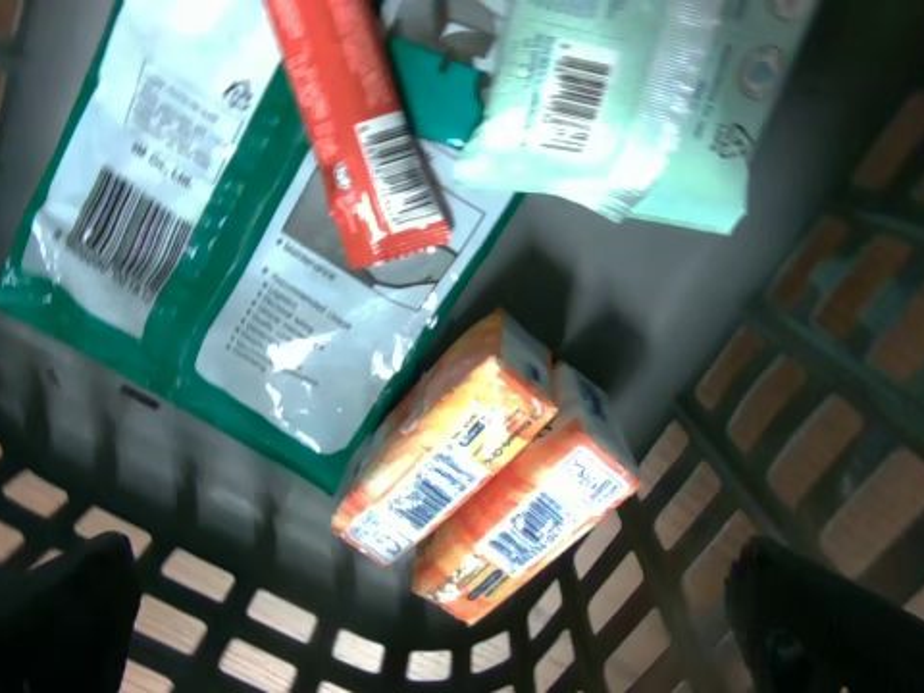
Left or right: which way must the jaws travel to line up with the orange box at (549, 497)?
right
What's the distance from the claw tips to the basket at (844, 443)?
approx. 10.4 centimetres
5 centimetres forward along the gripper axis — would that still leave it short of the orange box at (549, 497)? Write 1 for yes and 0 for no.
1
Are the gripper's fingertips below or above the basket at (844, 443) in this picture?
below
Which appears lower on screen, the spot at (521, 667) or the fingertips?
the spot at (521, 667)
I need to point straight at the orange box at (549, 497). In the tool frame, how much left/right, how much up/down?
3.5 centimetres to the right and 4.5 centimetres down
